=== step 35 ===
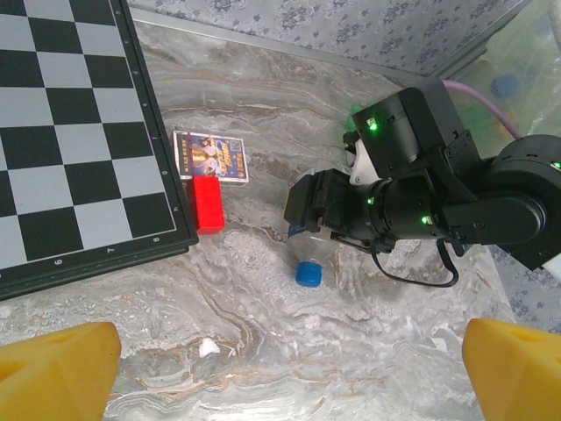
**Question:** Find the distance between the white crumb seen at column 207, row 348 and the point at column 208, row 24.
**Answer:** It comes to 457 mm.

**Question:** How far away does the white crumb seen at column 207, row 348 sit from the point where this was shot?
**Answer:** I'd say 352 mm.

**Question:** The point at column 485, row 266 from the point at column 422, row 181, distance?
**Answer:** Looks like 480 mm.

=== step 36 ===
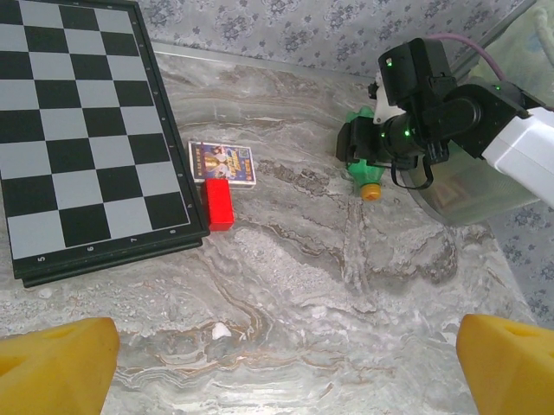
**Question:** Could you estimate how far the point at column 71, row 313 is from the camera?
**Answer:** 330 mm from the camera.

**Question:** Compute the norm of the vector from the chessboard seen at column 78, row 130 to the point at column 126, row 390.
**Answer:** That's roughly 273 mm.

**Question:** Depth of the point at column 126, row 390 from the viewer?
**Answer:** The camera is 323 mm from the point at column 126, row 390.

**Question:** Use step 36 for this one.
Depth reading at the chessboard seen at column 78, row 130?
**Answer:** Its depth is about 365 mm.

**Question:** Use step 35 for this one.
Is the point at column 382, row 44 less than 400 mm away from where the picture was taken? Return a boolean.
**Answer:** false

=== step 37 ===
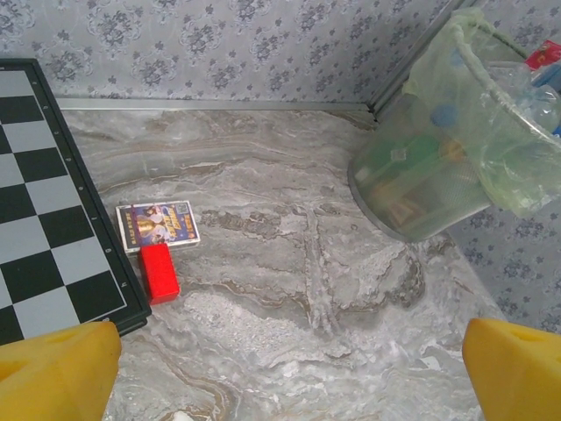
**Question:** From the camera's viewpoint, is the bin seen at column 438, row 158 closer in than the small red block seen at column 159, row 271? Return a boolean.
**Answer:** false

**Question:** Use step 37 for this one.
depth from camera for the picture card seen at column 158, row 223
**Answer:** That's 411 mm.

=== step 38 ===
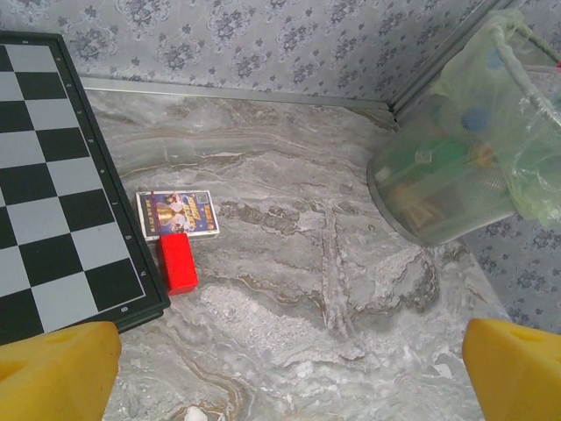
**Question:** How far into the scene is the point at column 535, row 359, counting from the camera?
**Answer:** It's roughly 67 mm from the lens.

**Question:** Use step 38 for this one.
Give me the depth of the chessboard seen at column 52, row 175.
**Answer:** Around 331 mm.

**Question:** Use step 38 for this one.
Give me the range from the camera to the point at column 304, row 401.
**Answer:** I'd say 381 mm.

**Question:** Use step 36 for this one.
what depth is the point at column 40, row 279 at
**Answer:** I'd say 321 mm.

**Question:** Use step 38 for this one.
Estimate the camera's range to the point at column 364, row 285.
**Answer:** Its depth is about 503 mm.

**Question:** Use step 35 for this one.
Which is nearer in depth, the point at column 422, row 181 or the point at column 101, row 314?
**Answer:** That would be the point at column 422, row 181.

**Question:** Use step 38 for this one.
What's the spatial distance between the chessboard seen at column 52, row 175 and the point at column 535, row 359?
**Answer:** About 386 mm, straight-line.

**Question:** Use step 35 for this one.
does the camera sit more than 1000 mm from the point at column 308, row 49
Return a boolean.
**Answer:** false

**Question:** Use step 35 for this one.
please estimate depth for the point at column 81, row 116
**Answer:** About 324 mm from the camera.

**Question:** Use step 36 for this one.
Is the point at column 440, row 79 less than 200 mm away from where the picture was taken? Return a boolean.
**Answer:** false

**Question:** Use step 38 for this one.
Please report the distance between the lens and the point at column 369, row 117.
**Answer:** Maybe 736 mm.

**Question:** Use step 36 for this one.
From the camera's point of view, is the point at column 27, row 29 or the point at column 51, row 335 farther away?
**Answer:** Looks like the point at column 27, row 29.

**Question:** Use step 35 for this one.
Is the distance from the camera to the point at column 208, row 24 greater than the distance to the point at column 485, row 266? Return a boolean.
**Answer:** false

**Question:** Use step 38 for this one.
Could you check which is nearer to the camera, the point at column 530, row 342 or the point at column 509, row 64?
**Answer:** The point at column 530, row 342, by the look of it.

